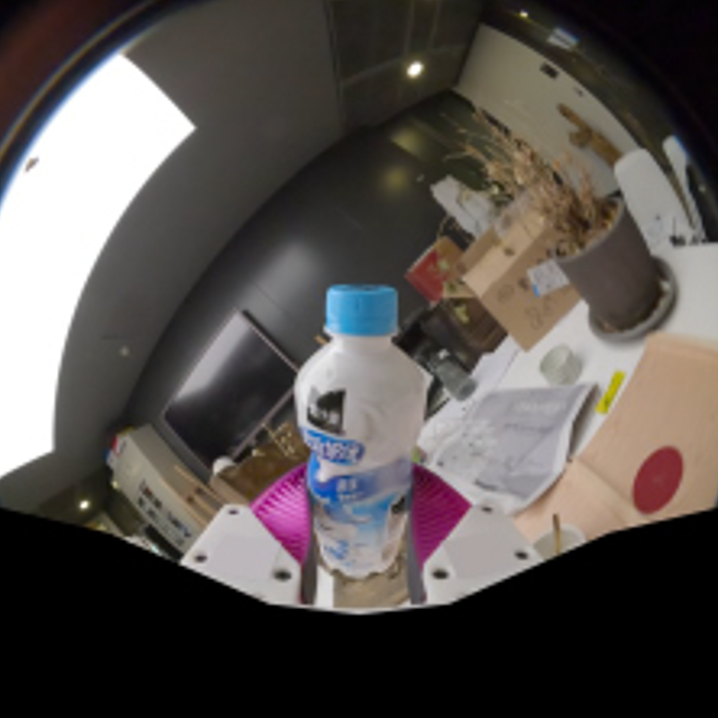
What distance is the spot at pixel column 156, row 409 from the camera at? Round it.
Close to 8 ft.

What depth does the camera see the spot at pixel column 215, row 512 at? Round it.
The spot at pixel column 215, row 512 sits about 7 ft away.

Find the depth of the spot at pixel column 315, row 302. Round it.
About 8 ft from the camera.

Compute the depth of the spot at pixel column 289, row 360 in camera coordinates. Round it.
Its depth is about 8 ft.

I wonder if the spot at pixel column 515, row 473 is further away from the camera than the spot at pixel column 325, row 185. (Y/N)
N

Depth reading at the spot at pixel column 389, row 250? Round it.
The spot at pixel column 389, row 250 sits about 8 ft away.

